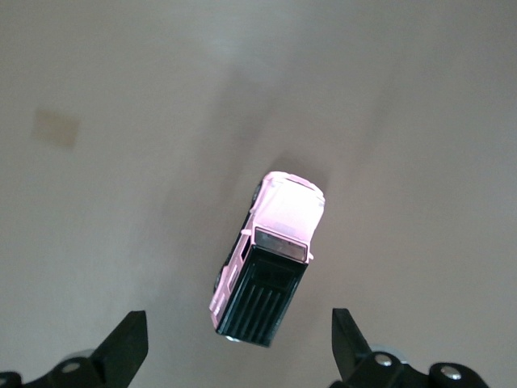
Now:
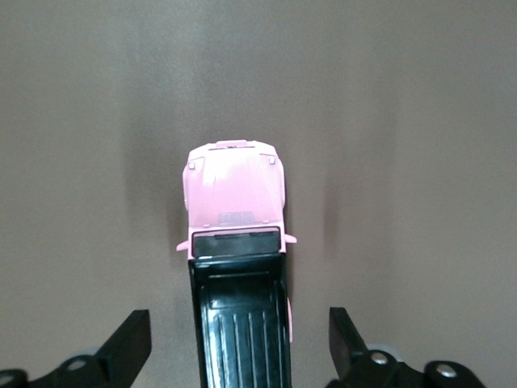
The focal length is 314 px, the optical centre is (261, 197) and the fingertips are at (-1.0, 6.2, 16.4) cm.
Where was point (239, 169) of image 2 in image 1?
[299, 200]
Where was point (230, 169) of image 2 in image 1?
[294, 198]
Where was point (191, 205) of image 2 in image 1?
[260, 209]
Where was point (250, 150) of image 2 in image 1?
[311, 191]
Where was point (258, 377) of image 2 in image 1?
[255, 328]
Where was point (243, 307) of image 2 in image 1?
[270, 286]
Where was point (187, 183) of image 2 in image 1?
[263, 193]
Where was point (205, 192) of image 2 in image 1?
[273, 205]
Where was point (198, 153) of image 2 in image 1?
[278, 177]
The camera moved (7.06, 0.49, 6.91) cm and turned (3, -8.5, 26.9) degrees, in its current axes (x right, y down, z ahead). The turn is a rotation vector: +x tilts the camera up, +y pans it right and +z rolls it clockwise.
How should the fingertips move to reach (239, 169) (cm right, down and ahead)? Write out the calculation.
Same point in image 1: (299, 200)
Lens distortion: small
Without the rotation = (299, 200) rotated by (-3, 8.5, -26.9) degrees = (347, 187)
Disparity in x = 347 - 239 = 108 px
Pixels from centre = 347 - 261 = 86 px
Depth = (focal length * move right - pixels from centre * move ahead) / disparity = (314 * 7.06 - 86 * 6.91) / 108 = (2216.84 - 594.26) / 108 = 1622.58 / 108 = 15.0 cm
Right of the camera = (x - centre x) * depth / focal length = (239 - 261) * 15.0 / 314 = -1.1 cm
Down from the camera = (y - centre y) * depth / focal length = (169 - 197) * 15.0 / 314 = -1.3 cm
Offset = (right, down, depth) - fingertips = (-1.1, -1.3, 15.0) - (-1.0, 6.2, 16.4) = (-0.1, -7.5, -1.4) cm
Between the fingers? no
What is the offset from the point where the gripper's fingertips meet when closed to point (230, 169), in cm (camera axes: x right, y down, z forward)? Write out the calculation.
Same point in image 1: (294, 198)
Lens distortion: small
Without the rotation = (294, 198) rotated by (-3, 8.5, -26.9) degrees = (341, 188)
Disparity in x = 341 - 230 = 111 px
Pixels from centre = 341 - 261 = 80 px
Depth = (focal length * move right - pixels from centre * move ahead) / disparity = (314 * 7.06 - 80 * 6.91) / 111 = (2216.84 - 552.8) / 111 = 1664.04 / 111 = 15.0 cm
Right of the camera = (x - centre x) * depth / focal length = (230 - 261) * 15.0 / 314 = -1.5 cm
Down from the camera = (y - centre y) * depth / focal length = (169 - 197) * 15.0 / 314 = -1.3 cm
Offset = (right, down, depth) - fingertips = (-1.5, -1.3, 15.0) - (-1.0, 6.2, 16.4) = (-0.5, -7.5, -1.4) cm
Between the fingers? no
